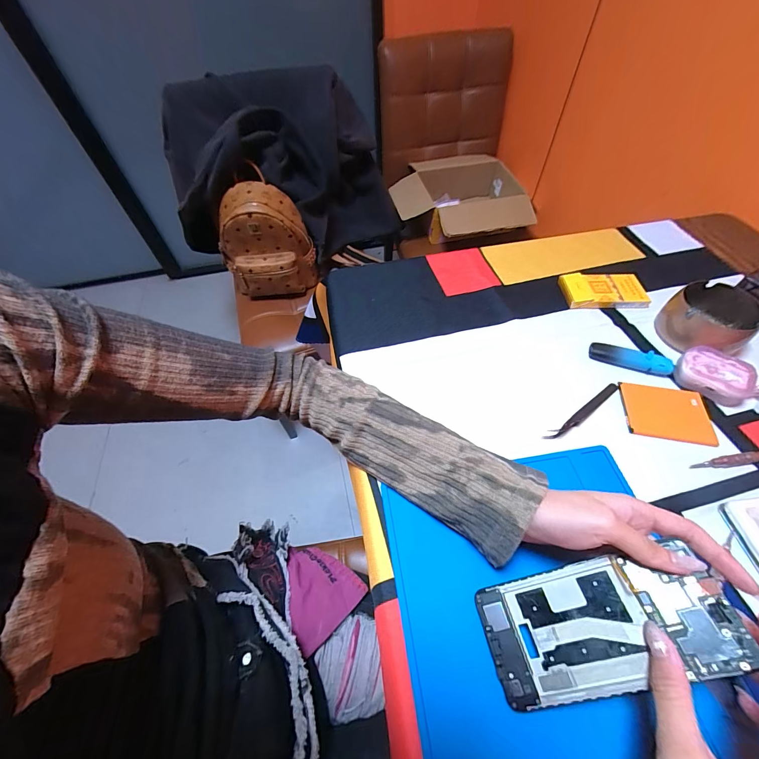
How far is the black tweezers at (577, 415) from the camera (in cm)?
35.5
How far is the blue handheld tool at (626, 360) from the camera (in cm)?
38.4
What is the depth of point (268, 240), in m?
0.783
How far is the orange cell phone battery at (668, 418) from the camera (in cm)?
35.4
